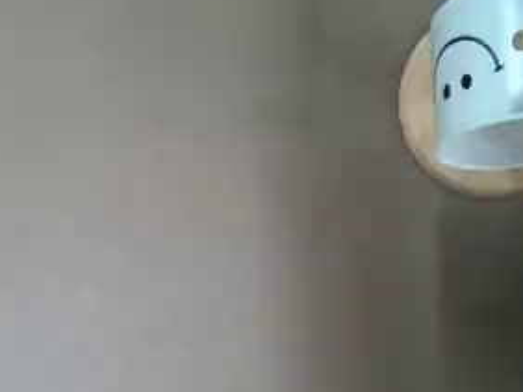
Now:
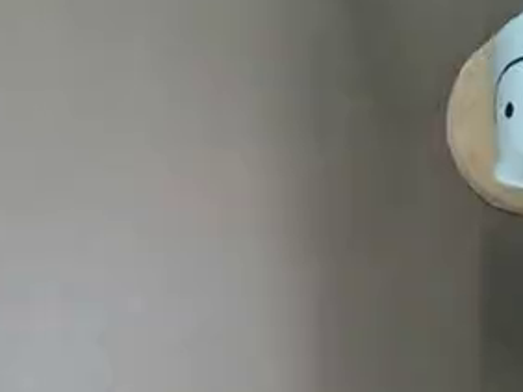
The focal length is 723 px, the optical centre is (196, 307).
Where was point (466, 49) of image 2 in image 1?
[419, 29]
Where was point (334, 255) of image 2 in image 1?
[291, 243]
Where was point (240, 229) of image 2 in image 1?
[195, 220]
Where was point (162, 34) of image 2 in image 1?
[109, 26]
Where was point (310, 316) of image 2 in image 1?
[269, 306]
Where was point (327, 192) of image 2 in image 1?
[281, 180]
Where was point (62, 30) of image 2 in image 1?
[8, 26]
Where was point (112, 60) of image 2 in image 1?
[60, 54]
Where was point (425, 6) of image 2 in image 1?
out of view
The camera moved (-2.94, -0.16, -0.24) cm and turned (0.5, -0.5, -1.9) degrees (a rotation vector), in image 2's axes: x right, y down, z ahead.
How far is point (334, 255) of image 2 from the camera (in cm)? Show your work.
Match in image 1: (291, 243)
Lens distortion: small
Corrected for the turn = (291, 243) rotated by (-0.5, 0.5, 1.9) degrees = (299, 253)
Shift in x = 299 - 334 = -35 px
Pixels from centre = 299 - 196 = 103 px
Depth = (focal length * move right - pixels from centre * move ahead) / shift = (723 * (-2.94) - 103 * (-0.24)) / (-35) = (-2125.62 - (-24.72)) / (-35) = -2100.9 / (-35) = 60.0 cm
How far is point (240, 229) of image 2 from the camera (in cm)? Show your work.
Match in image 1: (195, 220)
Lens distortion: small
Corrected for the turn = (195, 220) rotated by (-0.5, 0.5, 1.9) degrees = (204, 227)
Shift in x = 204 - 240 = -36 px
Pixels from centre = 204 - 196 = 8 px
Depth = (focal length * move right - pixels from centre * move ahead) / shift = (723 * (-2.94) - 8 * (-0.24)) / (-36) = (-2125.62 - (-1.92)) / (-36) = -2123.7 / (-36) = 59.0 cm
